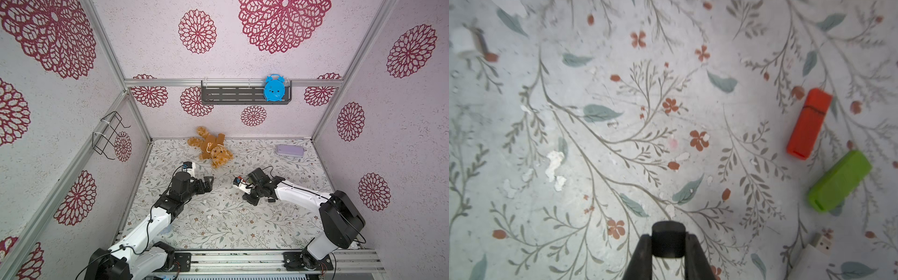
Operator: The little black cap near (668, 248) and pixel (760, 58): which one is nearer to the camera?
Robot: The little black cap near (668, 248).
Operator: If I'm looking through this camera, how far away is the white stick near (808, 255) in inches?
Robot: ~5.9 inches.
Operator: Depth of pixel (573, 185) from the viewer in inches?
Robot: ~5.7 inches.
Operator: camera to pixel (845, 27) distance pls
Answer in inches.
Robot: ~6.5 inches.
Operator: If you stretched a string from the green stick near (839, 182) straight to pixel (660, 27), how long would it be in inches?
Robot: ~7.5 inches.
